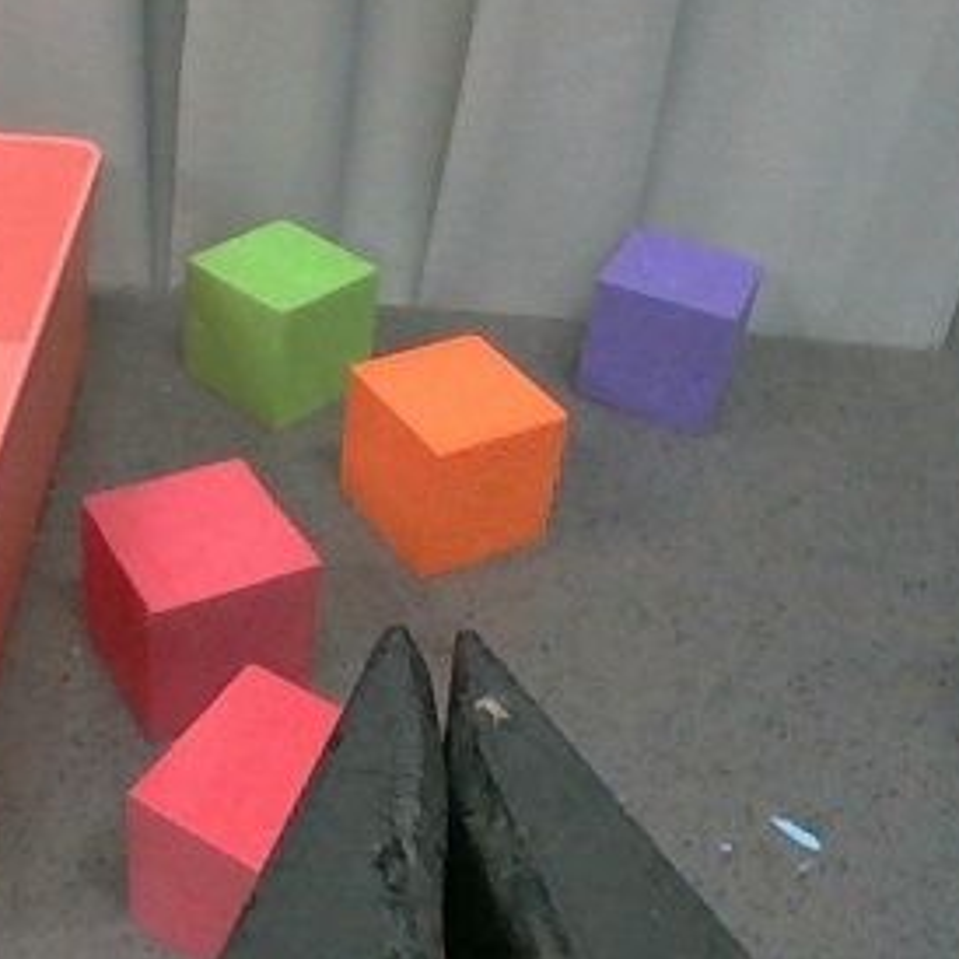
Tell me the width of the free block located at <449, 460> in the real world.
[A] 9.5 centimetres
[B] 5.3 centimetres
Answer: A
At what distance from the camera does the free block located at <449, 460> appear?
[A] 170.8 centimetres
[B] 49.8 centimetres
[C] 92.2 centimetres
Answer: B
